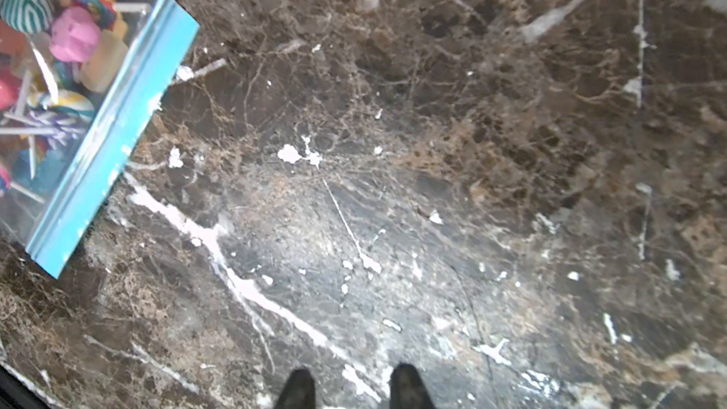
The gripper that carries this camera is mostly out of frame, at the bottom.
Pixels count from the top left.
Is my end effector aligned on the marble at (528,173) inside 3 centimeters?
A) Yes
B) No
B) No
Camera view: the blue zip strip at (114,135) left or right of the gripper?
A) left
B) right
A) left
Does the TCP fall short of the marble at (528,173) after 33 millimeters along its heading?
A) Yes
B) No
A) Yes
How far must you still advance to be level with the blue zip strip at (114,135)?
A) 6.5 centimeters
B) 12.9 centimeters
B) 12.9 centimeters
